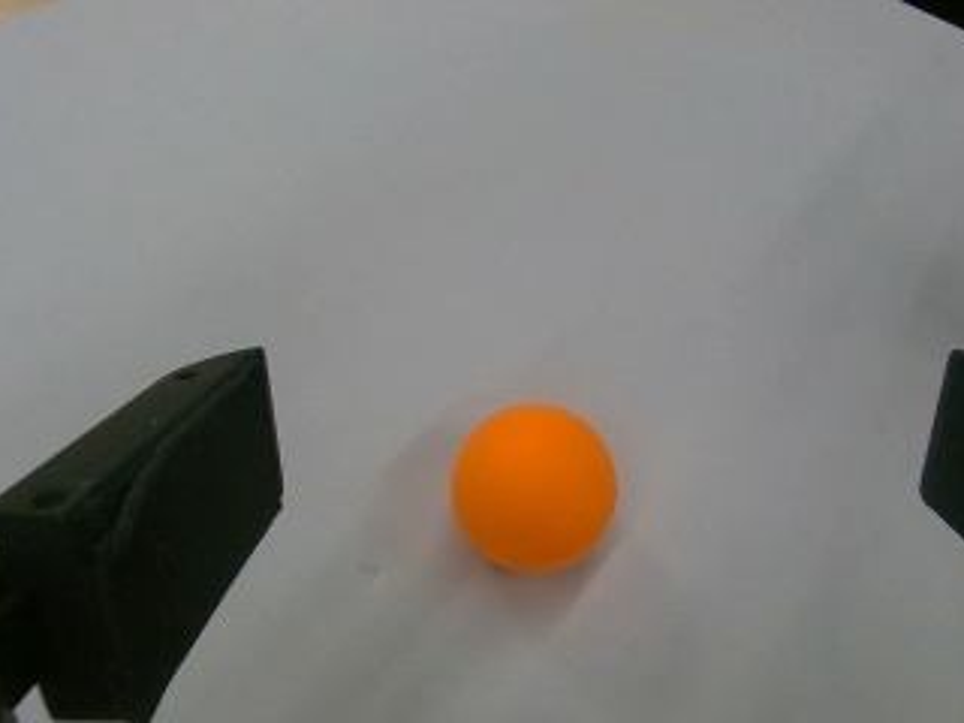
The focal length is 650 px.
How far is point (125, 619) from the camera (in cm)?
6.0
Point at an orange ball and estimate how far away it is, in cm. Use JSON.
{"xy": [534, 486], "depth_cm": 14.4}
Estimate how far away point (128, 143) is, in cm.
22.5
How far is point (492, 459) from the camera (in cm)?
14.7
